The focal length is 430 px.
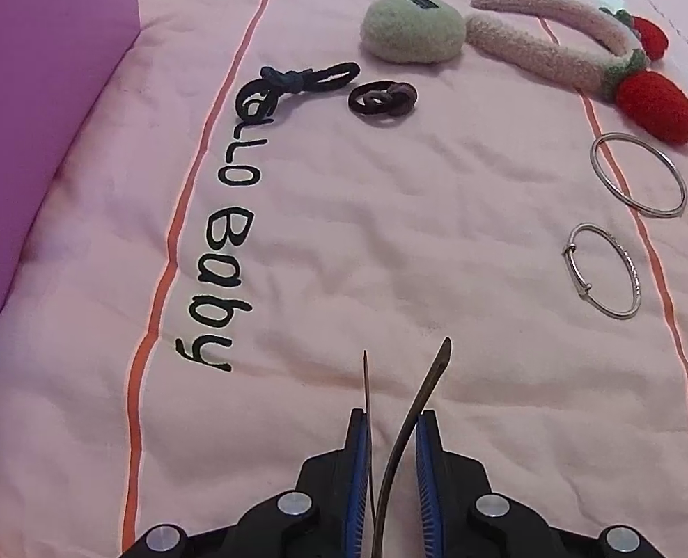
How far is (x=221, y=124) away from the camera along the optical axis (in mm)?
234

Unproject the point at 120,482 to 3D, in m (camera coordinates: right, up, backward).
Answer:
(-0.088, -0.074, -0.134)

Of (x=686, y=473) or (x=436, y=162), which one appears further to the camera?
(x=436, y=162)

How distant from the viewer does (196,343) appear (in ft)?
0.541

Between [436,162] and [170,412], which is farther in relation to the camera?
[436,162]

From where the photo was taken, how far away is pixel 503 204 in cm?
20.1

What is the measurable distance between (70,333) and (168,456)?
7.7cm

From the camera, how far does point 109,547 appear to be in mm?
121

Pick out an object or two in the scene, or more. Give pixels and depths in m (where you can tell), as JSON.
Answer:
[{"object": "thin brown V-shaped hair clip", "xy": [434, 371], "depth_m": 0.154}, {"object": "pink strawberry headband", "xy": [574, 44]}, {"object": "pink bedspread", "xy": [393, 197], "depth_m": 0.202}, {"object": "brown ring tie", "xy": [382, 99]}, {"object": "black hair tie", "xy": [309, 79]}, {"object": "beige felt clip", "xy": [413, 27], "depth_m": 0.236}]

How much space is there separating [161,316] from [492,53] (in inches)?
11.10

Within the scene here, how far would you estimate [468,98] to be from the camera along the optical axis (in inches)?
9.62

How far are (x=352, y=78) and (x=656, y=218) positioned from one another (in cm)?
20.1

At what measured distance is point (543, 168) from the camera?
0.215 m

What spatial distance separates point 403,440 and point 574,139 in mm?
209

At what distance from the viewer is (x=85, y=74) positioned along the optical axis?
8.98 inches

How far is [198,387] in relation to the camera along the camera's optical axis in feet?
0.504

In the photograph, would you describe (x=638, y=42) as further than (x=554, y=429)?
Yes

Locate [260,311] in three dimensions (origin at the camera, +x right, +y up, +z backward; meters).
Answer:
(-0.034, -0.013, -0.173)
